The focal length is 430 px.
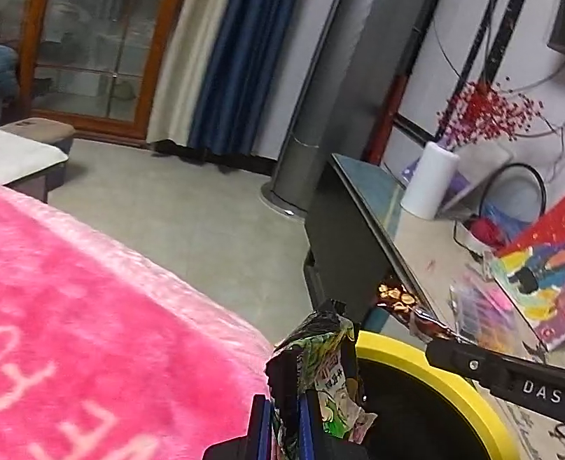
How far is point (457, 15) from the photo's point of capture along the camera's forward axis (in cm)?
154.0

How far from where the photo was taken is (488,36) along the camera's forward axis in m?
1.32

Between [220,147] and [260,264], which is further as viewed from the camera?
[220,147]

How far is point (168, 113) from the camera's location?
6.682ft

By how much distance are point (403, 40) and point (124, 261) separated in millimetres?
1797

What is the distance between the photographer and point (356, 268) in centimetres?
100.9

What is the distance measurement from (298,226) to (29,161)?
125.9 centimetres

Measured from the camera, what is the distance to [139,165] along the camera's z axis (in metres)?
1.99

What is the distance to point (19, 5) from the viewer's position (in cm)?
186.9

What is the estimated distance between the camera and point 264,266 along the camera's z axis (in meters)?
1.50

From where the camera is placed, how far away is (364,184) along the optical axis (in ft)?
3.91

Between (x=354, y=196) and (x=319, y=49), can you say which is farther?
(x=319, y=49)

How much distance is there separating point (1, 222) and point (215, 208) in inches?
58.39

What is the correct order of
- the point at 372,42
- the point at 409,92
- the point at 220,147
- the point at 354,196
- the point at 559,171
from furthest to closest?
the point at 220,147 → the point at 409,92 → the point at 372,42 → the point at 354,196 → the point at 559,171

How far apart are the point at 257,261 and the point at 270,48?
3.511ft

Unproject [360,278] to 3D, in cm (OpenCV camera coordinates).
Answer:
(17.9, 10.9, 97.7)

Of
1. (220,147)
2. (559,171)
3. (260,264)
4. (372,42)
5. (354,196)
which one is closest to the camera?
(559,171)

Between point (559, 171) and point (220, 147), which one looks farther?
point (220, 147)

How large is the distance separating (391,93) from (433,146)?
3.124 ft

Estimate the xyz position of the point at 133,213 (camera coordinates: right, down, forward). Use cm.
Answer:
(-56.0, -7.5, 156.6)

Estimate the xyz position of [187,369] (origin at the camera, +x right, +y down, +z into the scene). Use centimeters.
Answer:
(-5.7, 8.2, 24.2)

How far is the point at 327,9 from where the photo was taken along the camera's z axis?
195.0 centimetres

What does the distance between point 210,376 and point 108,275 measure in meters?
0.12
